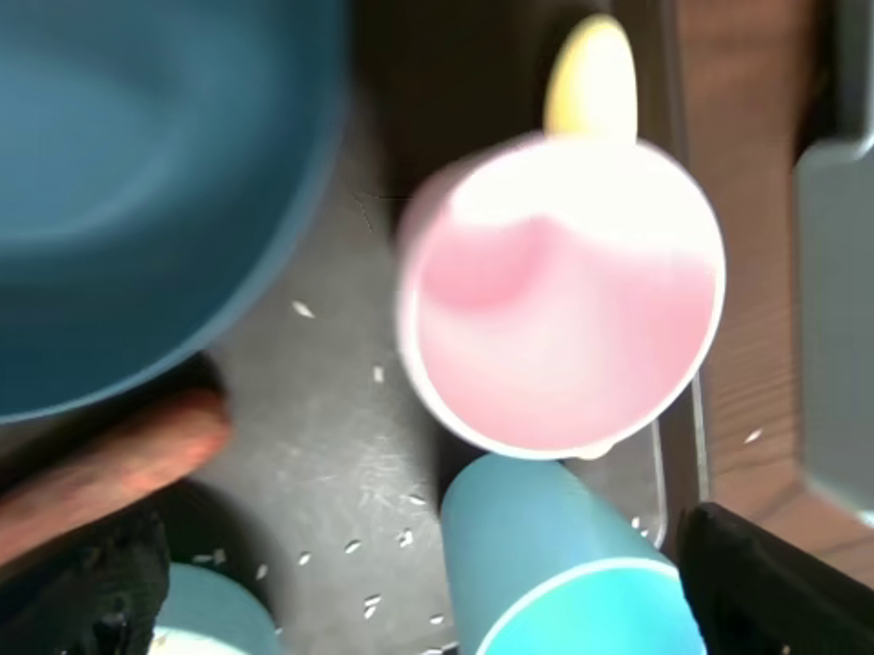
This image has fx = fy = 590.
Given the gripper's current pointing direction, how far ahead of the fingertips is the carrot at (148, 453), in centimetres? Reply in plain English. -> The along-axis distance from the fingertips to the carrot at (148, 453) works out to 7.9 cm.
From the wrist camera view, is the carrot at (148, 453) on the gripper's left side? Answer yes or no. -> yes
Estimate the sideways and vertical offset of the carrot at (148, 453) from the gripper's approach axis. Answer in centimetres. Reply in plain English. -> The sideways and vertical offset from the gripper's axis to the carrot at (148, 453) is 8.5 cm to the left and 4.6 cm down.
